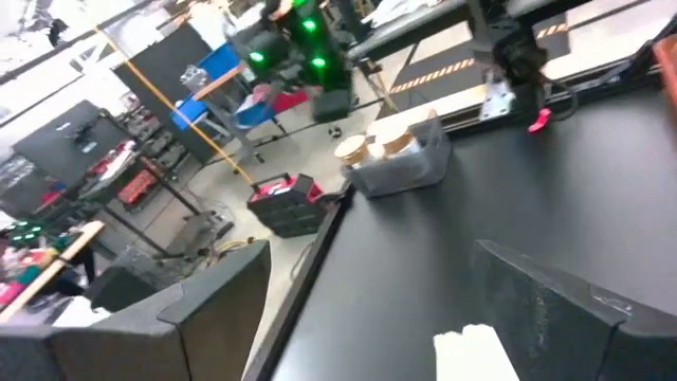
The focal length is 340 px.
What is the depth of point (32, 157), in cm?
241.0
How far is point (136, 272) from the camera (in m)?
2.48
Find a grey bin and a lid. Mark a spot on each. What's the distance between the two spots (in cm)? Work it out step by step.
Grey bin: pixel (384, 178), depth ≈ 63.9 cm
Lid: pixel (351, 151), depth ≈ 63.5 cm
Offset in the image plane ≈ 7.8 cm
Depth offset = 63.9 - 63.5 = 0.4 cm
Total distance = √(offset in the image plane² + depth offset²) = √(7.8² + 0.4²) = 7.8 cm
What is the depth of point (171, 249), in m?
3.21
